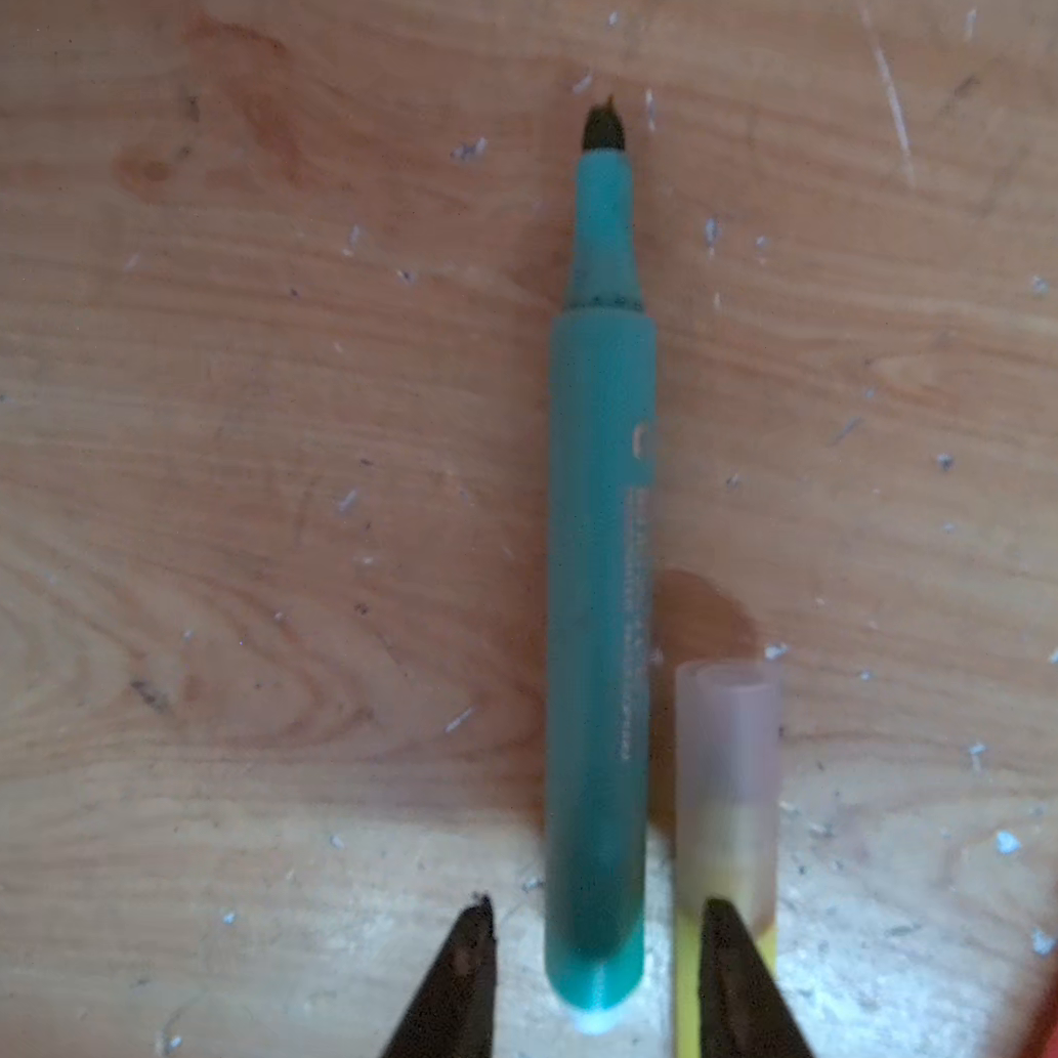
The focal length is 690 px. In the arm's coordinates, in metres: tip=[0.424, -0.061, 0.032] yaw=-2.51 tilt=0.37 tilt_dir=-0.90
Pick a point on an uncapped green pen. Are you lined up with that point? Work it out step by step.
Uncapped green pen: at (600, 595)
Where the gripper would land: (577, 928)
Gap right in the image ≈ 0.003 m
Gap up in the image ≈ 0.045 m
Image right, in the arm's axes = (cos(yaw), sin(yaw)) = (cos(-2.51), sin(-2.51)) = (-0.807, -0.590)
Image up, in the arm's axes = (-sin(yaw), cos(yaw)) = (0.590, -0.807)
Move = gap right × image right + gap up × image up = 0.003 × (-0.807, -0.590) + 0.045 × (0.590, -0.807) = (0.024, -0.038) m
Goal = tip + move = (0.424, -0.061) + (0.024, -0.038) = (0.448, -0.099) m
Distance to move = √(0.024² + (-0.038)²) = 0.045 m
Lined up (within 0.02 m)? 0.045 ≥ 0.02, so no
